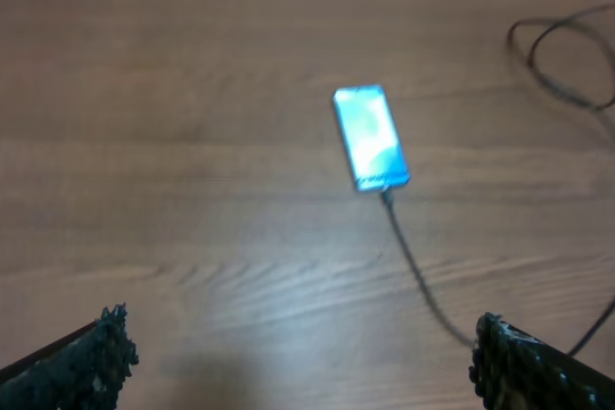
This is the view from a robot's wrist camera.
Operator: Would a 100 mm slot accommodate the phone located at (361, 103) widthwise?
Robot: Yes
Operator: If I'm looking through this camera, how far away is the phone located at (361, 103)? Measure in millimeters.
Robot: Approx. 537 mm
